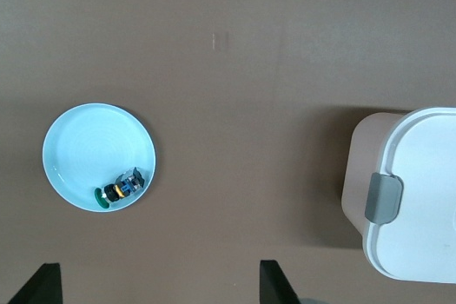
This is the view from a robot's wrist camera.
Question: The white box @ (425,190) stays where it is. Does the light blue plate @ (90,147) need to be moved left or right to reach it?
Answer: right

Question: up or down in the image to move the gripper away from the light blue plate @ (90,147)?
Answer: down

